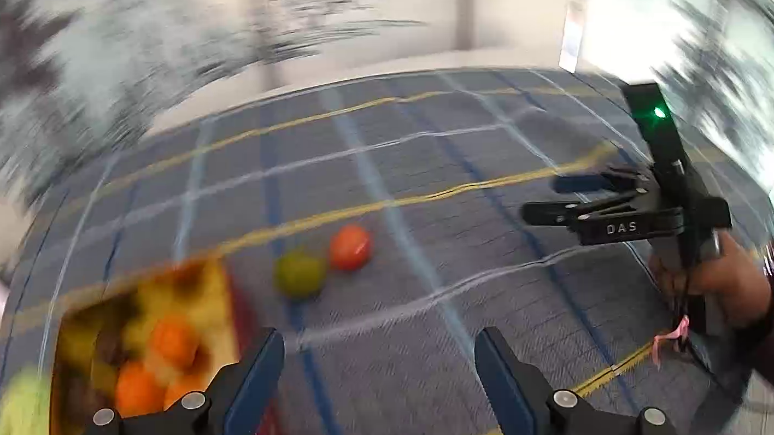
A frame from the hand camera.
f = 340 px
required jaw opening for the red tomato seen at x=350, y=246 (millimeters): 33
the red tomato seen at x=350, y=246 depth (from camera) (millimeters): 254
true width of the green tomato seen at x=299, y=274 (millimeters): 38
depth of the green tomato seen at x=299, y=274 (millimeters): 235
